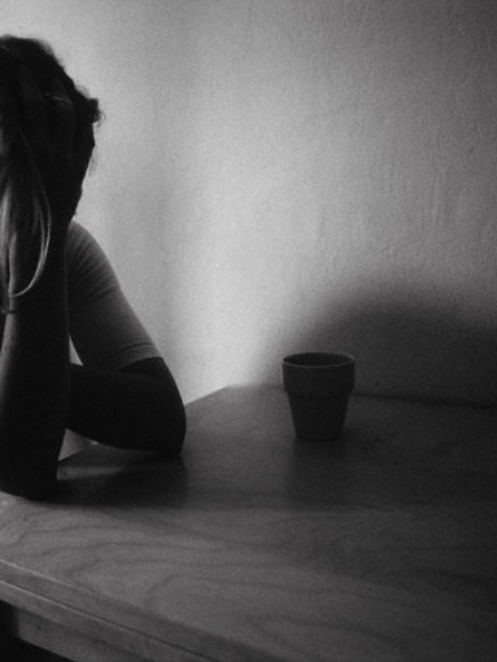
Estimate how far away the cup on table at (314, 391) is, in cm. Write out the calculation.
Edge pixels: (318, 352), (318, 441)
Physical size ~ 10.4 cm
Apparent size = 441 - 352 = 89 px
Focal length ~ 720 px
Distance = focal length * physical size / apparent size = 720 * 10.4 / 89 = 84.1 cm
